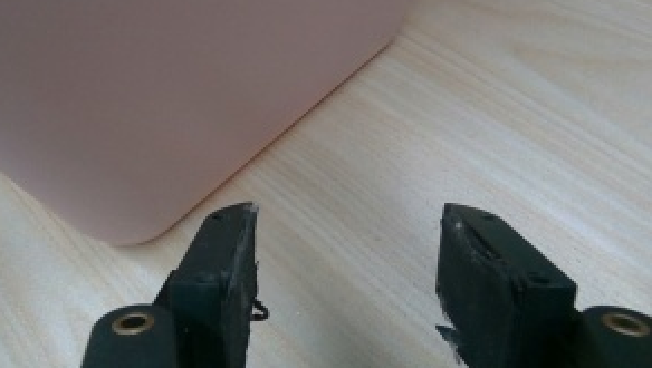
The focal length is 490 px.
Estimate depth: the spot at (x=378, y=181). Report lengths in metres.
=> 0.163 m
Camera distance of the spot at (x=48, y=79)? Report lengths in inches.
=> 3.9 in
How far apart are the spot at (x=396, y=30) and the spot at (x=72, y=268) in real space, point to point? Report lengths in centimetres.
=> 14.5 cm
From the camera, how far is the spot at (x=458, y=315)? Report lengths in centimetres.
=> 9.3 cm
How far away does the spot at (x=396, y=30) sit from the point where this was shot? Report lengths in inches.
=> 7.5 in
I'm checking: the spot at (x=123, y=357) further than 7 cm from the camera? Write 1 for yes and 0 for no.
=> 0
